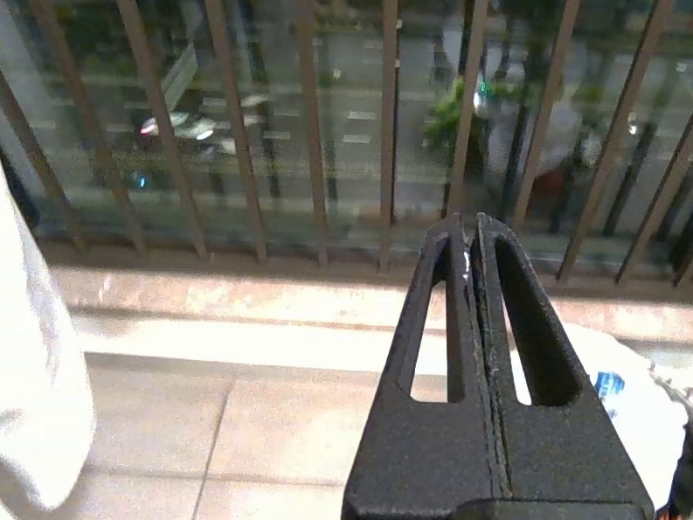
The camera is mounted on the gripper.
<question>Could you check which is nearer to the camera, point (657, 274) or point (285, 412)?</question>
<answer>Point (657, 274).</answer>
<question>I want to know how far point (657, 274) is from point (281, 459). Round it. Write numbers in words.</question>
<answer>Eighty-nine centimetres.</answer>
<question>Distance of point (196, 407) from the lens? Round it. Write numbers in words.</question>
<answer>One hundred thirty-two centimetres.</answer>
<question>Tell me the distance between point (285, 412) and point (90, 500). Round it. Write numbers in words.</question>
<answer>Forty-one centimetres.</answer>
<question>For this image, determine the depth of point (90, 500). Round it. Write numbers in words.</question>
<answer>One hundred twenty-one centimetres.</answer>
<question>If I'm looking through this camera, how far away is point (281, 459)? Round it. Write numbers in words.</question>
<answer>One hundred twenty-five centimetres.</answer>
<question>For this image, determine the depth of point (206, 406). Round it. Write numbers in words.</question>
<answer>One hundred thirty-two centimetres.</answer>
